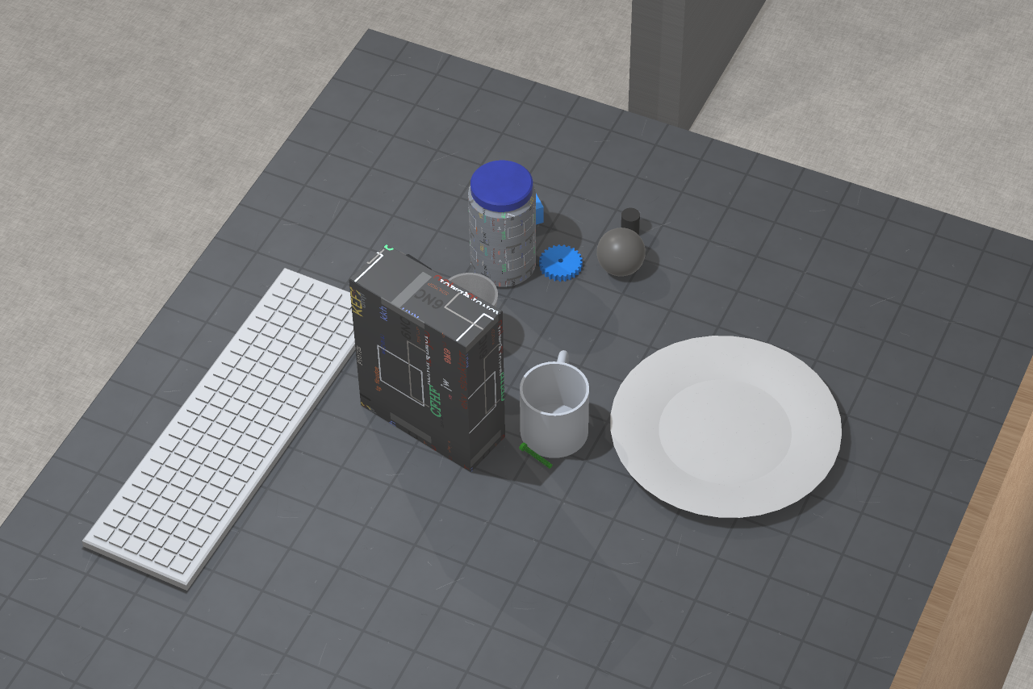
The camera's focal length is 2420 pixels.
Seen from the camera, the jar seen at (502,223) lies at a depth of 9.0 ft.
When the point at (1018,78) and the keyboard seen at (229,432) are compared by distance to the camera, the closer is the keyboard seen at (229,432).
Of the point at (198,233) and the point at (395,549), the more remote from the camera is the point at (198,233).
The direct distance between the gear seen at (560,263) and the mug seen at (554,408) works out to 0.7 ft.
